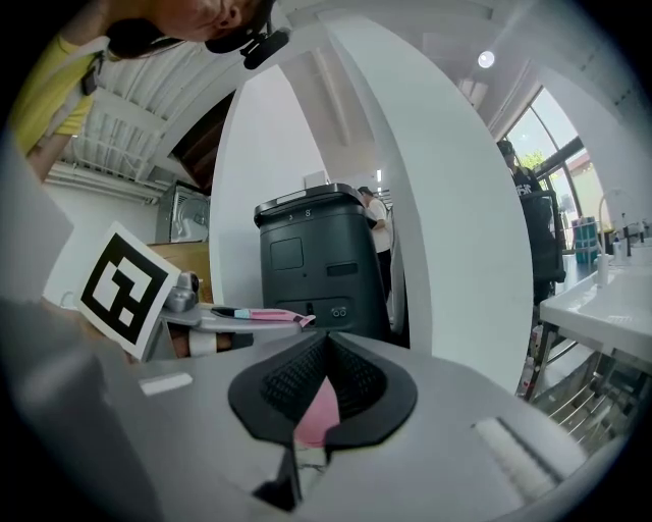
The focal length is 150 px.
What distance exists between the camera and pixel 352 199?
22.99 inches

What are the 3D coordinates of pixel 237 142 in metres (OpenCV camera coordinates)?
(-0.575, -0.747, 0.762)

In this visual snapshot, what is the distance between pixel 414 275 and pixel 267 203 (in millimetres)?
594

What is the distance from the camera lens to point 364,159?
506.2cm

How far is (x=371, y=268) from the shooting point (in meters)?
0.584

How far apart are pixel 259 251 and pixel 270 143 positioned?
3.258ft

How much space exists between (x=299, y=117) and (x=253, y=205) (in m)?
2.033

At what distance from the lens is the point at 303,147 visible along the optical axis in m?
1.884

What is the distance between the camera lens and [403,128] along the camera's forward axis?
214mm

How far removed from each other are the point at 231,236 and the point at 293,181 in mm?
1056

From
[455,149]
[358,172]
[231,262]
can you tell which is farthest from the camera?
[358,172]

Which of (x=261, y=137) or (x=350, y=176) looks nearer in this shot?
(x=261, y=137)

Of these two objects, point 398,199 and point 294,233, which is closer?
point 398,199

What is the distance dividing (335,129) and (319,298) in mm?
5657

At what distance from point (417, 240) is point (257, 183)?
3.501 ft

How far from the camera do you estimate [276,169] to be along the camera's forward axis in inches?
47.09

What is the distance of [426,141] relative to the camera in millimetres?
201

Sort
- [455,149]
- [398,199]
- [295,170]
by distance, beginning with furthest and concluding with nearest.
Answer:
[295,170] → [398,199] → [455,149]

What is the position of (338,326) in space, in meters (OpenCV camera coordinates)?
(0.041, 0.256, 0.553)

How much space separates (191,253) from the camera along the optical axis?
694mm

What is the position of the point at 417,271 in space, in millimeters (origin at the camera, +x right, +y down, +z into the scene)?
(172, 25, 272)

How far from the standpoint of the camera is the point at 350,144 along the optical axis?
464.3 cm
